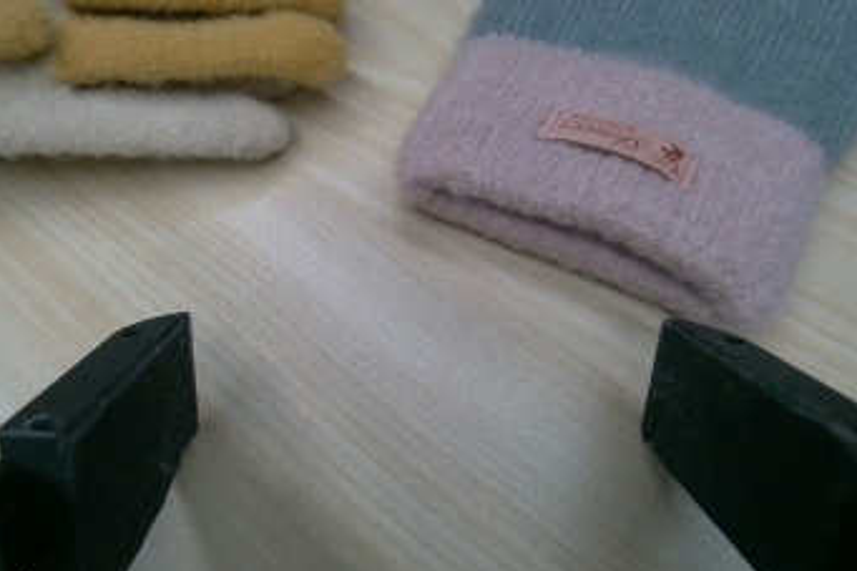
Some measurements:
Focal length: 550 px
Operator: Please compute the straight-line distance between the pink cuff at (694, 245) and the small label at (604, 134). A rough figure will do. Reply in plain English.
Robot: It comes to 0.03 meters.
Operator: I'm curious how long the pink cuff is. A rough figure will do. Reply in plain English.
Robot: Somewhere around 0.08 meters.
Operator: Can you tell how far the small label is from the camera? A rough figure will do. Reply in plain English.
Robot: Maybe 0.11 meters.
